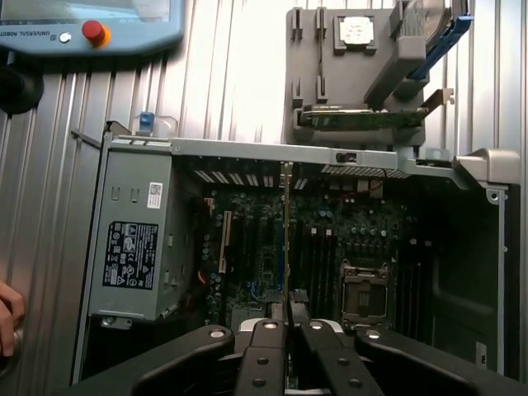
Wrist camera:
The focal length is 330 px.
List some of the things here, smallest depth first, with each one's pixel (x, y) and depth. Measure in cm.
1. clear plastic container: [146, 124]; 33.4 cm
2. green computer motherboard: [242, 264]; 45.8 cm
3. silver CPU chip: [357, 30]; 48.8 cm

